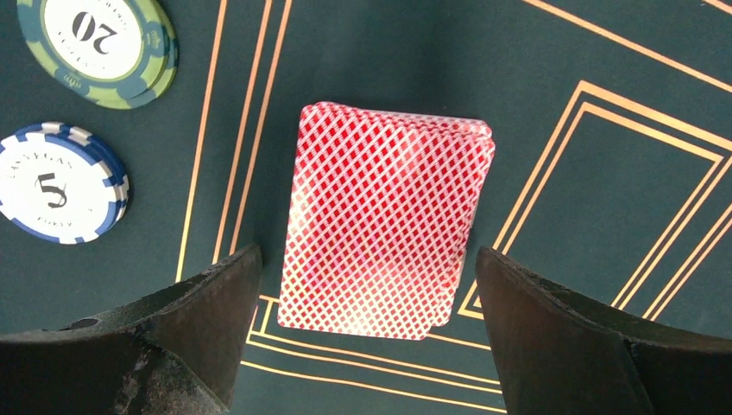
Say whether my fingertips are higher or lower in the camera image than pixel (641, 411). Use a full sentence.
The fingertips are higher in the camera image.
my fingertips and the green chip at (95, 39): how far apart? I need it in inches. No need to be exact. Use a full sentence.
From the end effector fingertips to the green chip at (95, 39) it is 4 in.
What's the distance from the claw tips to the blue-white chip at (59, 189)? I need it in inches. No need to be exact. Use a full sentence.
The blue-white chip at (59, 189) lies roughly 4 in from the fingertips.
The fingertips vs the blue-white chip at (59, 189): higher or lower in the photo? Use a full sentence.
In the photo, the fingertips appear lower than the blue-white chip at (59, 189).
